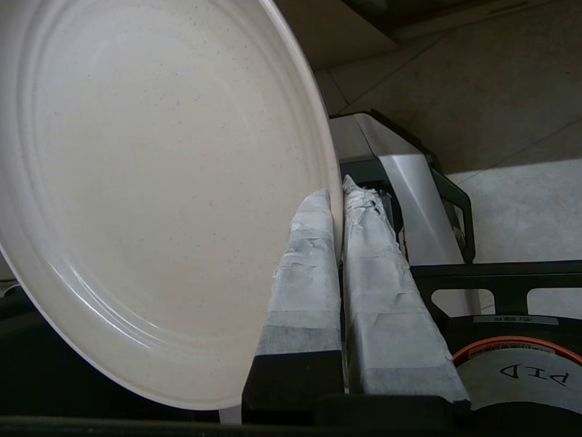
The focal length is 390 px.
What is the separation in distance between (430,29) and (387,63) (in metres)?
0.14

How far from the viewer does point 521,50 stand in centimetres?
88.0

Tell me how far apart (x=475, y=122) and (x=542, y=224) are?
31.7cm

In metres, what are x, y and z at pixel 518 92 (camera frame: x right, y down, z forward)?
(0.553, -0.305, 0.906)

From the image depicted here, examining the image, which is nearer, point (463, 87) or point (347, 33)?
point (347, 33)

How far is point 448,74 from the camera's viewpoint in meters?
0.96

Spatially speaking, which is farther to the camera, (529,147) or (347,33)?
(529,147)

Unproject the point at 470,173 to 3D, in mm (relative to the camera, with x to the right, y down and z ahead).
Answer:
(480, -120, 1006)

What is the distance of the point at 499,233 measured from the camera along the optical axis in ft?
3.34

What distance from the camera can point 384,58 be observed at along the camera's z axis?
1.02 m

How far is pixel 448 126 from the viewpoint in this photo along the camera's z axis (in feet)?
3.28

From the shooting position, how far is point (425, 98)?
100.2cm

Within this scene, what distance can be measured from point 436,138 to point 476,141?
102 millimetres

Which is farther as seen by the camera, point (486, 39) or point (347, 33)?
point (486, 39)

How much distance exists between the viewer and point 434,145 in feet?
3.36

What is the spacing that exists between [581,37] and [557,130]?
0.669ft

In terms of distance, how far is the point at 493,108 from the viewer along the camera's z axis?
939mm
